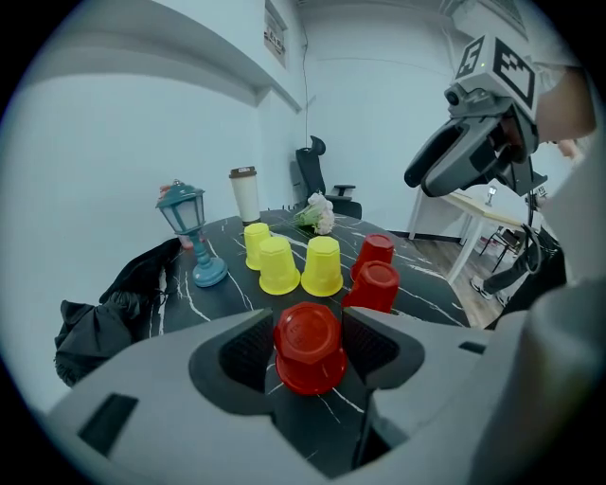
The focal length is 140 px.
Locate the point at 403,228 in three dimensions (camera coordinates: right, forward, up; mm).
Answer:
(1318, 1698, 130)

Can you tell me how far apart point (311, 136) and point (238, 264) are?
130.6 cm

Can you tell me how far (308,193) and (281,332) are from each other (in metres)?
1.299

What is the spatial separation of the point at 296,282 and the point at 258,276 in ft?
0.263

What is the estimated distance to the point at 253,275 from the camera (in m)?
0.265

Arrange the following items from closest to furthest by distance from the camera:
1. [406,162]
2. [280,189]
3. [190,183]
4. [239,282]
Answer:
[239,282], [190,183], [280,189], [406,162]

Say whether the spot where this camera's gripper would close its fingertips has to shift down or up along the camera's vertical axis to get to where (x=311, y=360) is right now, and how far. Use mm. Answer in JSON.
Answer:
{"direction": "down", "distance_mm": 42}

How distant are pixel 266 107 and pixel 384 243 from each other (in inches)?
44.60

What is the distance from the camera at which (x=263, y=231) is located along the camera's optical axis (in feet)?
0.859

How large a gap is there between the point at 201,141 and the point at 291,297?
2.335ft

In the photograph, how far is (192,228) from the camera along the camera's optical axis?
7.74 inches

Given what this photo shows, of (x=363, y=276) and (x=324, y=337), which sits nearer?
(x=324, y=337)

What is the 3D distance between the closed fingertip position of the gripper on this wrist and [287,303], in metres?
0.115

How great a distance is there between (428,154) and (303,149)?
1.301m

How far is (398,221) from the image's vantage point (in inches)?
65.52

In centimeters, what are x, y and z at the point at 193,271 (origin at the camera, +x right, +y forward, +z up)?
(-22.4, 23.8, -6.6)

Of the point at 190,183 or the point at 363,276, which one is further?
the point at 190,183

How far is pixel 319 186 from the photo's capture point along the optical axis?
1435 millimetres

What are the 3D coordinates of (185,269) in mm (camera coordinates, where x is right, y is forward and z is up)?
(-285, 274, -74)

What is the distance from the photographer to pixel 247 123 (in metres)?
0.720

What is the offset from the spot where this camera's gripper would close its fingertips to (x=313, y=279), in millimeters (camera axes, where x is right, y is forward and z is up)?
(5, 104, -11)

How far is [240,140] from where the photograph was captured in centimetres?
69.8

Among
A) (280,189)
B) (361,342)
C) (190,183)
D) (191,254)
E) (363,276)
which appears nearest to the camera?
(361,342)

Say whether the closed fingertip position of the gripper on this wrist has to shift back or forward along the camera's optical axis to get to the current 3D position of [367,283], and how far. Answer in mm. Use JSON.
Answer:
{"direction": "forward", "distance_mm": 32}

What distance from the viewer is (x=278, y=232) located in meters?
0.416

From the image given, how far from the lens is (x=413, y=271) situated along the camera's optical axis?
24.9cm

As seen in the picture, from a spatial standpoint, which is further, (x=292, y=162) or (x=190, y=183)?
(x=292, y=162)
